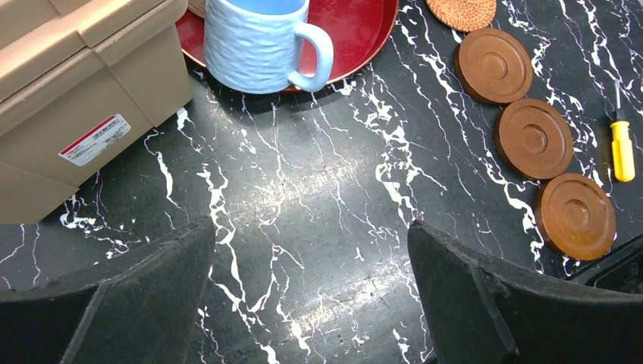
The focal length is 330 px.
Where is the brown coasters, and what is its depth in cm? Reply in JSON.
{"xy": [534, 138], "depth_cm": 42.5}
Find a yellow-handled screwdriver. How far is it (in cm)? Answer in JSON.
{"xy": [622, 150], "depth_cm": 43.6}
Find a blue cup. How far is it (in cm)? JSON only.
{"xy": [258, 42], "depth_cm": 28.5}
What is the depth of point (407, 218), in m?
0.378
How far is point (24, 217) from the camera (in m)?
0.276
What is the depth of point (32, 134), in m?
0.214
